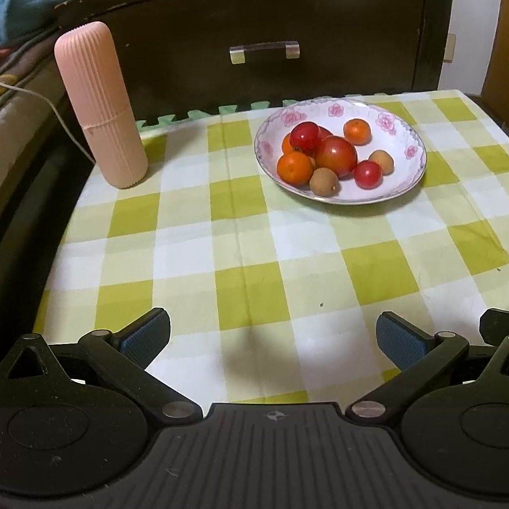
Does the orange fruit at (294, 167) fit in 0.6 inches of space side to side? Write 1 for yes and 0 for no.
0

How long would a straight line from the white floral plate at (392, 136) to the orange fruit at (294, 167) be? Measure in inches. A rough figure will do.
Measured point to point, the white floral plate at (392, 136) and the orange fruit at (294, 167) are 6 inches apart.

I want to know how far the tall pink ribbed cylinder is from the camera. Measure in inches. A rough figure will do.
In camera coordinates, the tall pink ribbed cylinder has a depth of 8 inches.

